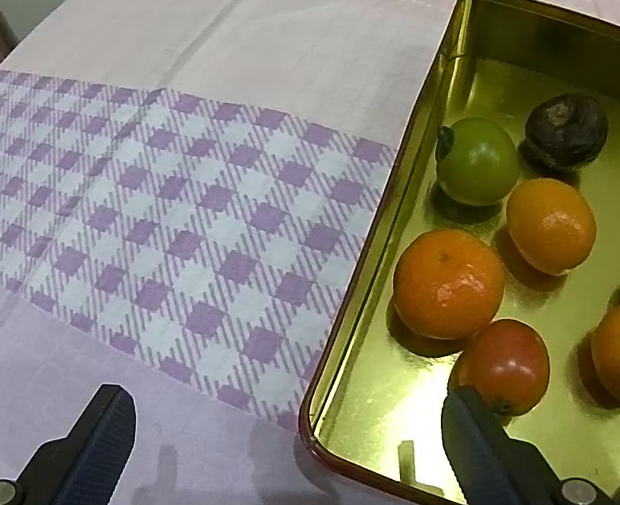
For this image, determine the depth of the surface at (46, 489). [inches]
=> Approximately 2.7 in.
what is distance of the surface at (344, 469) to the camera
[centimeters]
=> Approximately 12.0 cm.
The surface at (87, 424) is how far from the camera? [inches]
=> Approximately 3.5 in.
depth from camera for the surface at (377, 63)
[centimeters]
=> Approximately 26.6 cm.
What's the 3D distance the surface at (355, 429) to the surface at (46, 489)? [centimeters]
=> Approximately 12.1 cm.
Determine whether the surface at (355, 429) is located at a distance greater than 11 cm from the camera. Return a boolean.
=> True
